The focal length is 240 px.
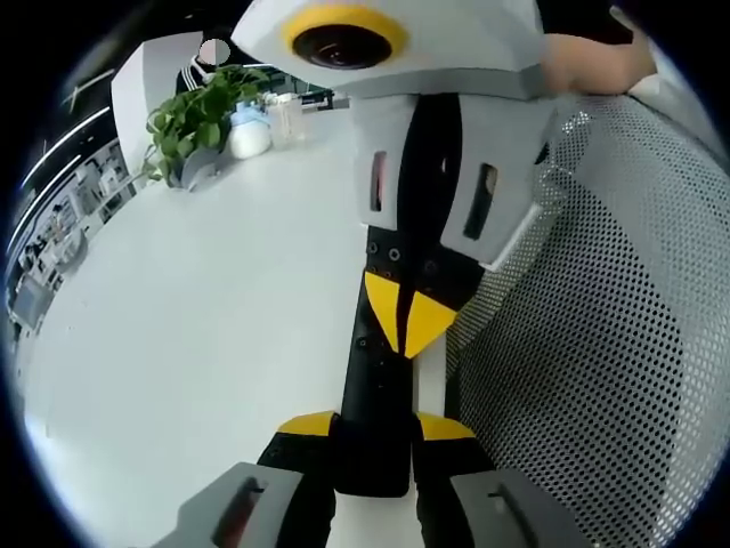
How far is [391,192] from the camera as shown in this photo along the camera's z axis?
0.325ft

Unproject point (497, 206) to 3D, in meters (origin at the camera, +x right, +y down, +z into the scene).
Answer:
(0.044, -0.030, 0.075)

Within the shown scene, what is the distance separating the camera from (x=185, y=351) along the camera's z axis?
0.15 m

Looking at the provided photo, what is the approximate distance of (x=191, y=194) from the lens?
0.37 m

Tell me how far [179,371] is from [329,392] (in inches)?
5.14

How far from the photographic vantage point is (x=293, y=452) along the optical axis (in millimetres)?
70

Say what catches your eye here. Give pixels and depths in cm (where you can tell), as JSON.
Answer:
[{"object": "white table", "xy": [205, 320], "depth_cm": 17.2}, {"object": "potted plant", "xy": [194, 126]}, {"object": "white bottle", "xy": [249, 131], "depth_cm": 42.5}, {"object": "long black remote control", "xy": [374, 377], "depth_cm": 12.5}]

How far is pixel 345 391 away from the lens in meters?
0.13

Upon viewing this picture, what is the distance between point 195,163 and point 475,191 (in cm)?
55.2

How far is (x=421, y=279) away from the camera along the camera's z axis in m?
0.11

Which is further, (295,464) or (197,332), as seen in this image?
(197,332)

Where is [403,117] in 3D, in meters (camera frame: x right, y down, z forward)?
(0.011, -0.067, 0.076)

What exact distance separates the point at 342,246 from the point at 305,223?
65 millimetres

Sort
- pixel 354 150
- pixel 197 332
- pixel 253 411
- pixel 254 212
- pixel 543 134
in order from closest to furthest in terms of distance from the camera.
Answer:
pixel 543 134
pixel 253 411
pixel 197 332
pixel 254 212
pixel 354 150

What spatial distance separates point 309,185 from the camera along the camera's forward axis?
32.4 cm

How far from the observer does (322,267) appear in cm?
20.9

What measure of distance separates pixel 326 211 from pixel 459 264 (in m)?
0.21

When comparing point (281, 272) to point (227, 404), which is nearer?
point (227, 404)
